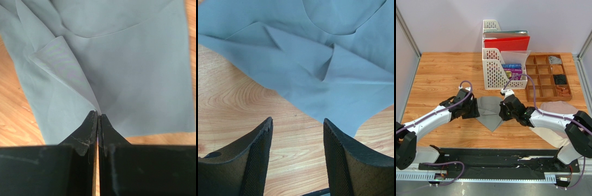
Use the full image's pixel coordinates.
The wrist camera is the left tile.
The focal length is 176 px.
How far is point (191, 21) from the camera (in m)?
0.16
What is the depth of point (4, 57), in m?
0.23
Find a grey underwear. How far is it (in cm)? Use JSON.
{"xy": [132, 81], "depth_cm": 18.5}
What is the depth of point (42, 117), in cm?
21.9
